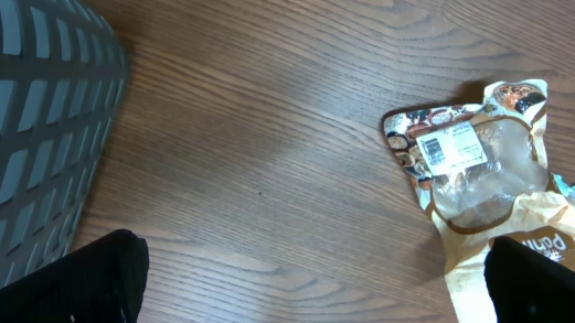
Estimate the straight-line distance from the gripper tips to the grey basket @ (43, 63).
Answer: 15.3 centimeters
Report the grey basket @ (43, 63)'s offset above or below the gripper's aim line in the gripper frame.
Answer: up 2.7 centimeters
